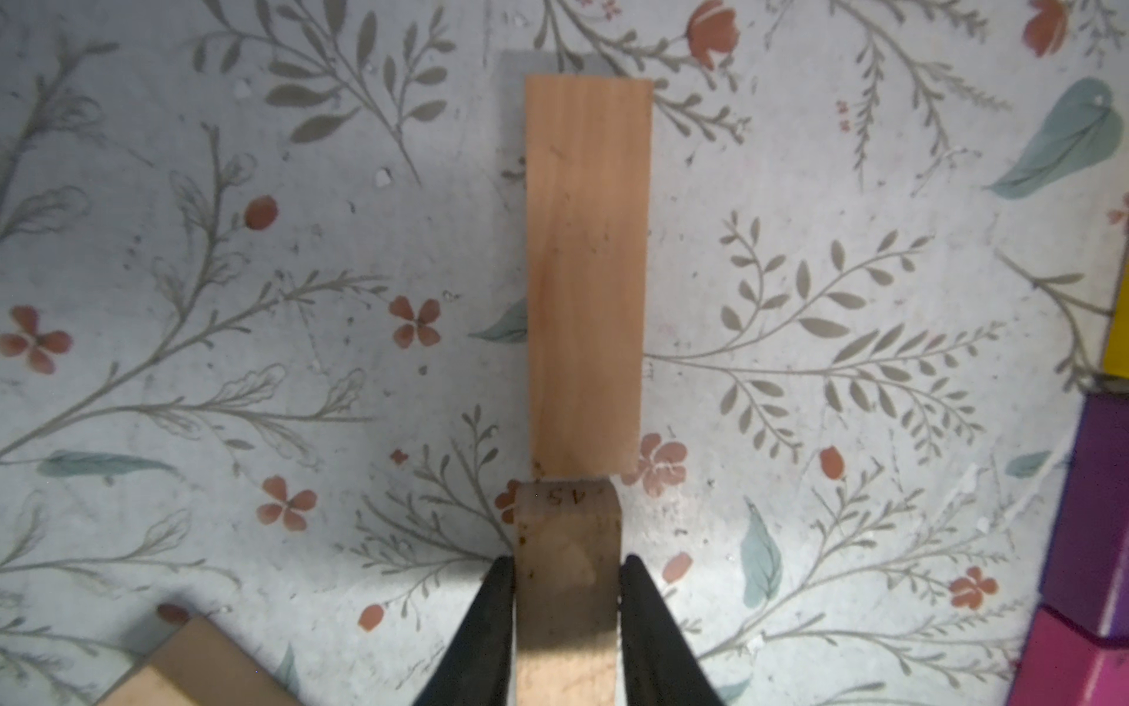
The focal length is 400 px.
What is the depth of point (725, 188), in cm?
9.0
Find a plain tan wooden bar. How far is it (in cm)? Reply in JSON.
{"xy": [585, 116], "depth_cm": 7.4}
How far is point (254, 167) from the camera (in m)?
0.083
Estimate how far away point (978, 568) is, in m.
0.113
